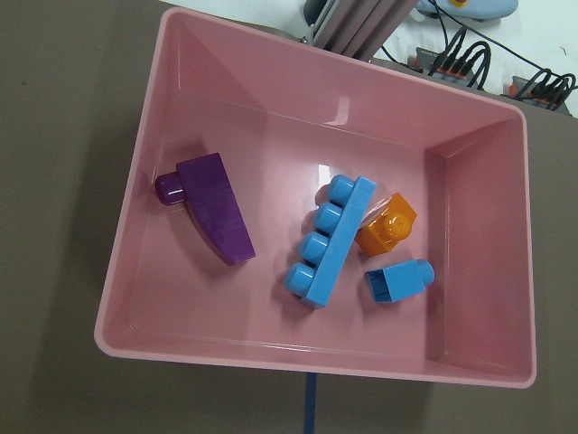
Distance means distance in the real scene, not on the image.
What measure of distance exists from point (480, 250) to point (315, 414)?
21.4 centimetres

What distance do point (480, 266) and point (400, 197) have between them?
9.7 centimetres

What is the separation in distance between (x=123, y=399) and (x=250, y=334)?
111mm

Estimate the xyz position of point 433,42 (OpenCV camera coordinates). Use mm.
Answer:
(222, -270, 643)

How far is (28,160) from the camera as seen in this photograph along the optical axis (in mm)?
344

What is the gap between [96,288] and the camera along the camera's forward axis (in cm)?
33.9

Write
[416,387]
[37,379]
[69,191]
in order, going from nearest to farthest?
[37,379] < [69,191] < [416,387]

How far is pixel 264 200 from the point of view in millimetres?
394

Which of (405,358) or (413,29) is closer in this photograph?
(405,358)

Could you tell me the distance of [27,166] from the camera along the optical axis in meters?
0.343

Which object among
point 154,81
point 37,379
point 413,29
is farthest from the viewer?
point 413,29

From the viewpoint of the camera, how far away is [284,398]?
1.194 feet

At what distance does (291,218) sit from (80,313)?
195 millimetres

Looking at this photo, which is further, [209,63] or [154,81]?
[209,63]

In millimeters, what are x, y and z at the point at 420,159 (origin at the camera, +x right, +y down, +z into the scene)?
(143, -64, 455)

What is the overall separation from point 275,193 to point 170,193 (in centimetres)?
10.3

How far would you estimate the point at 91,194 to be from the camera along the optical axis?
1.159 feet

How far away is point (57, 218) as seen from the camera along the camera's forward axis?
342 millimetres

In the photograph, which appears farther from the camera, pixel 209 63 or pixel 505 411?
pixel 505 411

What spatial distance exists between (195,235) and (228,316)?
0.248 ft

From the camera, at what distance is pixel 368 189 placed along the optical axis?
39.1 centimetres

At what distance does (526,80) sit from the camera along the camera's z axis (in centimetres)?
66.9

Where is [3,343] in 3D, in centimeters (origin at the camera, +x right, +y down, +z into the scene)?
(-21.5, 9.3, 31.3)
